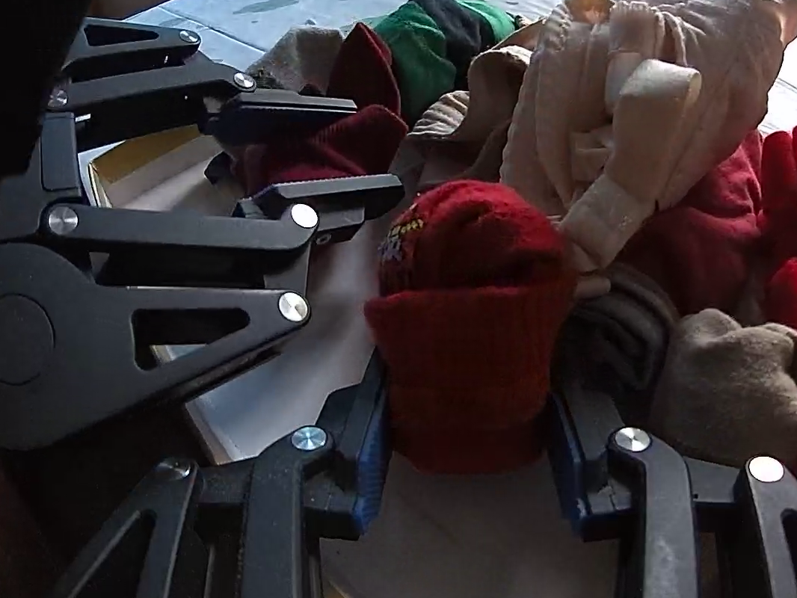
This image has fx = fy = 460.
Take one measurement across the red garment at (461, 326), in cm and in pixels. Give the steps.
Physical size ≈ 3.9 cm
Endpoints: (366, 305), (554, 347)
Apparent size = √((554 - 366)² + (347 - 305)²) = 193 px
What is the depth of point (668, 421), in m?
0.092
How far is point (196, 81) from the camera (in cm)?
12.0
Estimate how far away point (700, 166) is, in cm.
12.1
